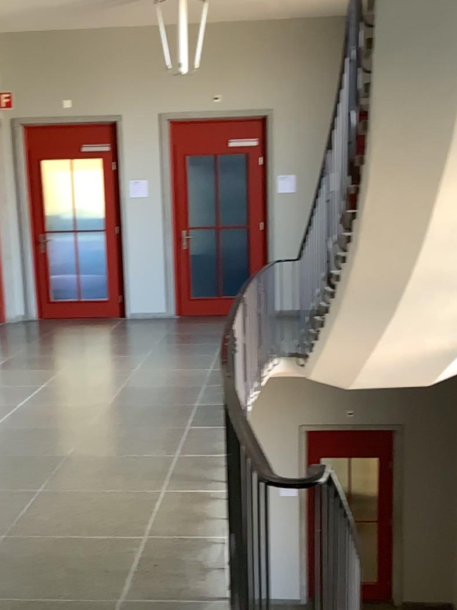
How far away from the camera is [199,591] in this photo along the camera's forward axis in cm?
368

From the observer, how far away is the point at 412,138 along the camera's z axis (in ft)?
15.0

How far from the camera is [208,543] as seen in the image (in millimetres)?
4178

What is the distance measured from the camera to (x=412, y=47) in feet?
13.3
